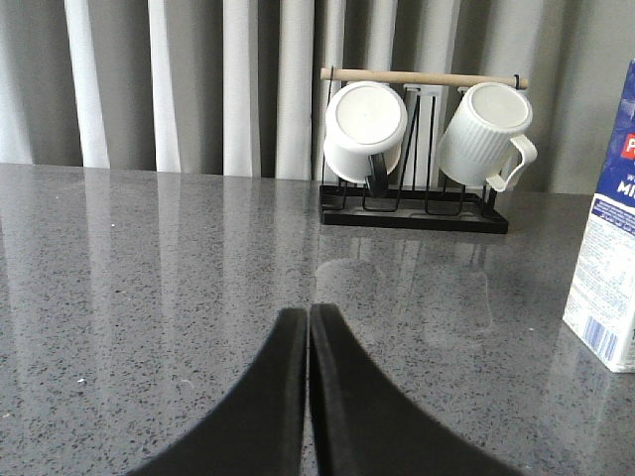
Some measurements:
- Which one is closer up, the point at (270, 232) or the point at (92, 184)?
- the point at (270, 232)
- So how far away from us is the point at (202, 234) in this picture?
- approx. 532 millimetres
- If I drew a straight line from the point at (608, 238) to the point at (92, 184), how long would it be?
- approx. 617 millimetres
- What distance separates the point at (535, 366) from the camera?
- approx. 338 millimetres
- At what distance from the camera does the point at (469, 233) appear?
- approx. 580 millimetres
- Compared with the point at (231, 437), is the point at (608, 238) closer to the camera?
- no
- Please compute the straight-line distance between the point at (231, 437) and the point at (270, 232).
- approx. 487 millimetres
